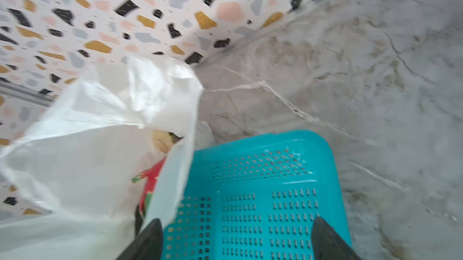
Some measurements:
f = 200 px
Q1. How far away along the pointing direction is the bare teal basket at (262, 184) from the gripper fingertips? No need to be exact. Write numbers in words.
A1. one hundred eighty-four millimetres

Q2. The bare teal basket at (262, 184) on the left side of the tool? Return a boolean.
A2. false

